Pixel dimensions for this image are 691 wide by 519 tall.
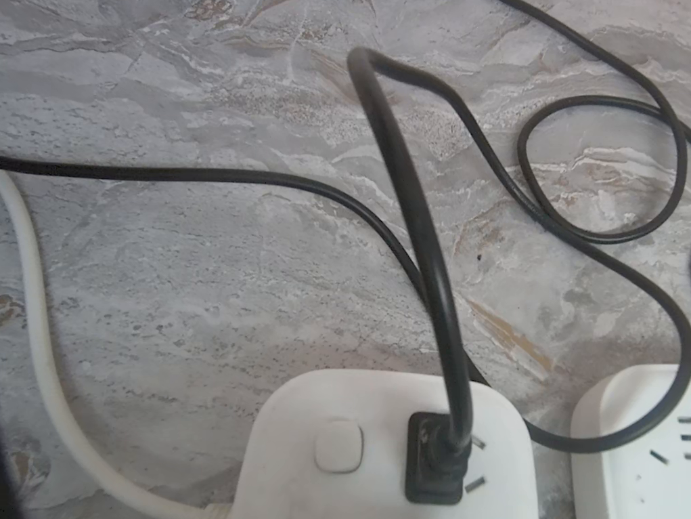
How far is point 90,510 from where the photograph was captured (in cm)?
17.0

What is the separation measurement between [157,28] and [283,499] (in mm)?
241

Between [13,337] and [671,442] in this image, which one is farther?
[13,337]

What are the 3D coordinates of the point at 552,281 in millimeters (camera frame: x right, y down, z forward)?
(99, 10, 203)

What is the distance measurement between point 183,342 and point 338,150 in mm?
111

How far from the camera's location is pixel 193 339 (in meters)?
0.197

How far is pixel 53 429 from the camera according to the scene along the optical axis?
0.184 m

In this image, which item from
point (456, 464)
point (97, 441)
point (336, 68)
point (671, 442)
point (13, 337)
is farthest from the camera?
point (336, 68)

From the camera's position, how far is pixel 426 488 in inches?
4.65

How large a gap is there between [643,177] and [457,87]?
11.6 cm

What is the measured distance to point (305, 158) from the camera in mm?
239

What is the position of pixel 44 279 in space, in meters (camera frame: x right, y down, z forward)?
(-0.114, 0.009, 0.213)

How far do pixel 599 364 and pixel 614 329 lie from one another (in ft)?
0.064

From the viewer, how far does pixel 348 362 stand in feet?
0.623

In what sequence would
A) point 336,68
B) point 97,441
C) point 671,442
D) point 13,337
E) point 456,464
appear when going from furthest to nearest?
point 336,68, point 13,337, point 97,441, point 671,442, point 456,464

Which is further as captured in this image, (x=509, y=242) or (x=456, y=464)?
(x=509, y=242)

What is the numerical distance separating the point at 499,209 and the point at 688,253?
10.4cm

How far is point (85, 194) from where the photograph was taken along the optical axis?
0.231m

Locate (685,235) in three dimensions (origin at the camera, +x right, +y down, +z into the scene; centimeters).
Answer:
(18.2, -1.4, 21.3)

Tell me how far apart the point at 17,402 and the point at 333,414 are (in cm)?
12.0

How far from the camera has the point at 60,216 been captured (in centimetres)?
22.6

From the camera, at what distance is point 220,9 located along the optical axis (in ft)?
0.944

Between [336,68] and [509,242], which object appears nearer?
[509,242]
